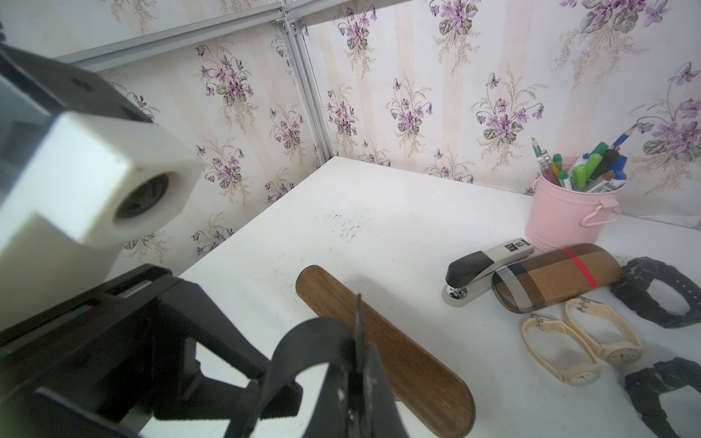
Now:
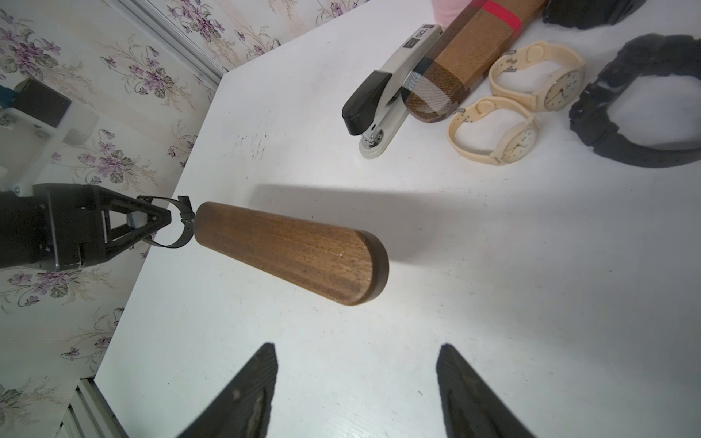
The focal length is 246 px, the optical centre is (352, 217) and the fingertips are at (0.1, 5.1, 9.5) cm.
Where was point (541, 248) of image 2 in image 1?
out of view
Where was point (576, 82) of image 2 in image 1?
[633, 356]
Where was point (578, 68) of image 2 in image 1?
[637, 348]
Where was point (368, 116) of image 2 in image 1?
[467, 280]
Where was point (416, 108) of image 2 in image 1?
[503, 294]
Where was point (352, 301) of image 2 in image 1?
[444, 435]
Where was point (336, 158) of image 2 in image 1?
[418, 284]
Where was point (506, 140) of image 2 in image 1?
[575, 370]
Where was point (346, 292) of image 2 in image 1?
[440, 424]
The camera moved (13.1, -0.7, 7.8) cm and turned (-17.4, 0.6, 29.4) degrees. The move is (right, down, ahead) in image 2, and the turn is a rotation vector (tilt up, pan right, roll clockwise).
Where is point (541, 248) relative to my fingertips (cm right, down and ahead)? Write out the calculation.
Match in image 1: out of view, so can't triangulate
Estimated depth: about 18.3 cm
Right of the camera: about 14.0 cm
Down from the camera: about 2.1 cm
Offset = (right, down, depth) - fingertips = (14.0, 2.1, 18.3) - (0.1, 5.1, 9.5) = (13.9, -3.0, 8.8) cm
Would the fingertips close on that exact spot? no
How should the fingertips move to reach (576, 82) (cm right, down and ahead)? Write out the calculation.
Match in image 1: (633, 356)
Lens distortion: small
Without the rotation = (633, 356) rotated by (17.4, -0.6, -29.4) degrees = (631, 130)
Disparity in x = 631 - 576 = 55 px
Pixels from centre = 631 - 352 = 279 px
Depth = (focal length * move right - pixels from centre * move ahead) / disparity = (246 * 13.1 - 279 * 7.8) / 55 = (3222.6 - 2176.2) / 55 = 1046.4 / 55 = 19.0 cm
Right of the camera: about 17.3 cm
Down from the camera: about -9.8 cm
Offset = (right, down, depth) - fingertips = (17.3, -9.8, 19.0) - (0.1, 5.1, 9.5) = (17.2, -14.9, 9.5) cm
Would the fingertips close on that exact spot? no
